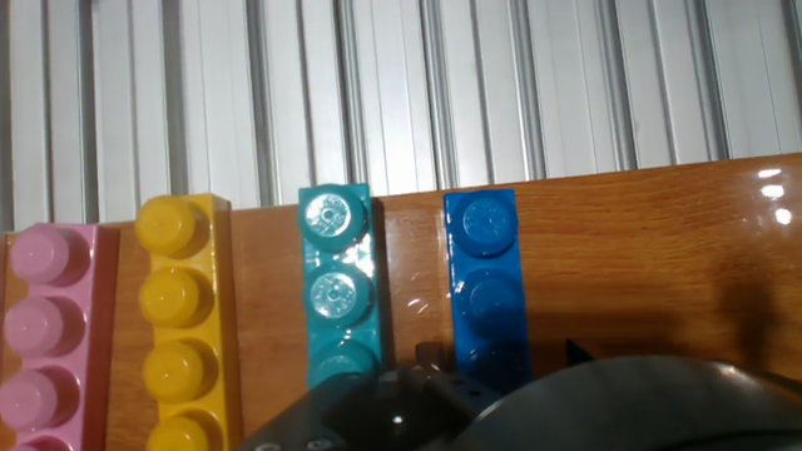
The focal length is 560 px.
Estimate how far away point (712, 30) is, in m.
0.289
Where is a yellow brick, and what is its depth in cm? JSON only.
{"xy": [191, 368], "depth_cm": 23.9}
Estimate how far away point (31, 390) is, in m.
0.241
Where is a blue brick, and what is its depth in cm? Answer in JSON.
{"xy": [489, 301], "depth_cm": 22.5}
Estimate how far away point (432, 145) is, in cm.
28.8
